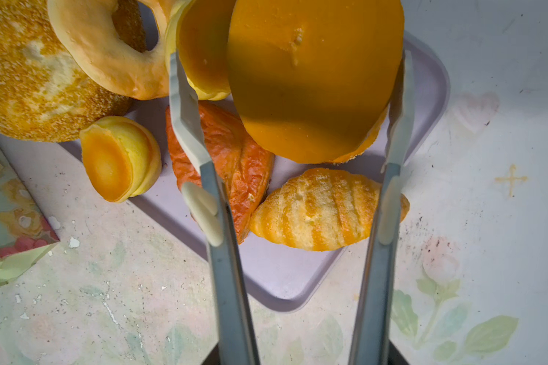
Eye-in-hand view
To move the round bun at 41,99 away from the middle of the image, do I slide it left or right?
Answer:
left
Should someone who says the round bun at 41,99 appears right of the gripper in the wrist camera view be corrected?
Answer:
yes
